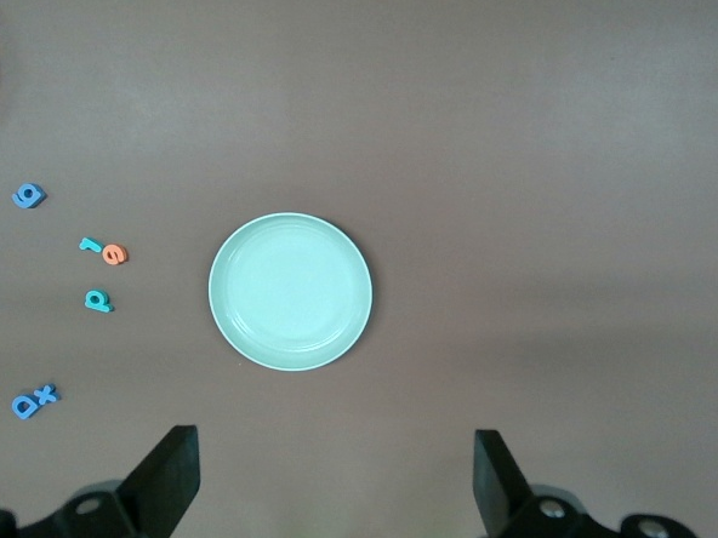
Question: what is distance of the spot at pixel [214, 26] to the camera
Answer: approximately 53.9 centimeters

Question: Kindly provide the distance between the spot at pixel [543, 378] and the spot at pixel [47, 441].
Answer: approximately 68.2 centimeters

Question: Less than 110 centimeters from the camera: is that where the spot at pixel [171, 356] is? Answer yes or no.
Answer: yes

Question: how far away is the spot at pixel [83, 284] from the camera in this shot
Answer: approximately 60.8 centimeters

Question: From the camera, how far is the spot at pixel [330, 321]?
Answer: approximately 59.7 centimeters

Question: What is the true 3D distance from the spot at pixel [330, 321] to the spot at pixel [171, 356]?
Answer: approximately 21.8 centimeters

